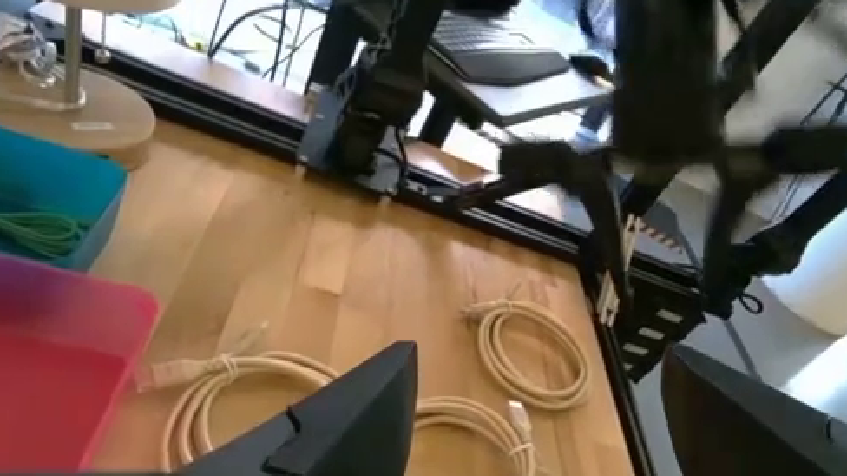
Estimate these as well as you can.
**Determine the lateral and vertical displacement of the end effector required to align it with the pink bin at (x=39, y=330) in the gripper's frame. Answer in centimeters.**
33.7 cm left, then 12.4 cm down

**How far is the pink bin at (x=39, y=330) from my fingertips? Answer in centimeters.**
44.8 cm

